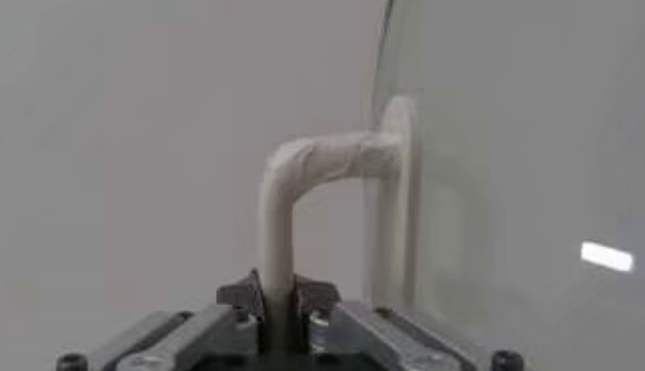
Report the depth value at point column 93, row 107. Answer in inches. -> about 19.7 inches
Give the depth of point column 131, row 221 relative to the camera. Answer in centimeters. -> about 51.4 centimeters
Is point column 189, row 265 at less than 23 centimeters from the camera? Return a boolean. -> false
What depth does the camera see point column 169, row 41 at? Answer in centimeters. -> about 49.3 centimeters
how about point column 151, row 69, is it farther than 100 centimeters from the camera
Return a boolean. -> false
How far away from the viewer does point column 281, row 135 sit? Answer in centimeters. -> about 50.4 centimeters
